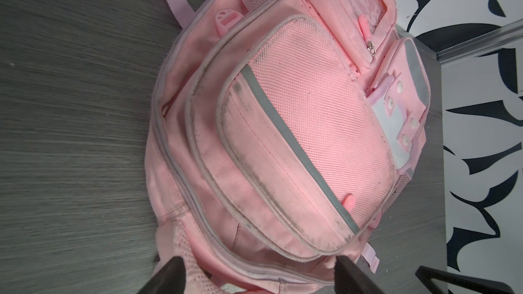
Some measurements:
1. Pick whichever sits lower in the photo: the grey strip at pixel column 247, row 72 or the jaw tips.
the jaw tips
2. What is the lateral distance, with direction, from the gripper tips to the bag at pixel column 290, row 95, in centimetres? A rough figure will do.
right: 3
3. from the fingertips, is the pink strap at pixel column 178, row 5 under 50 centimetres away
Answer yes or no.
yes
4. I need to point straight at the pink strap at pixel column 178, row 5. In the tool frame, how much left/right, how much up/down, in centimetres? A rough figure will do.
left: 8; up: 13
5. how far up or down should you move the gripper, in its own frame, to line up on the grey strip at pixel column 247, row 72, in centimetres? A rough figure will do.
up: 7
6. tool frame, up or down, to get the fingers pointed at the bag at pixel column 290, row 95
up
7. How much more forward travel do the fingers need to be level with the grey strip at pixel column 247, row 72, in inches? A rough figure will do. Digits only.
4
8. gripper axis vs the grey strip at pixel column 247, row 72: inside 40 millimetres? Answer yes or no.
no
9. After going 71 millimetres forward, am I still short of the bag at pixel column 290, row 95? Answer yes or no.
yes
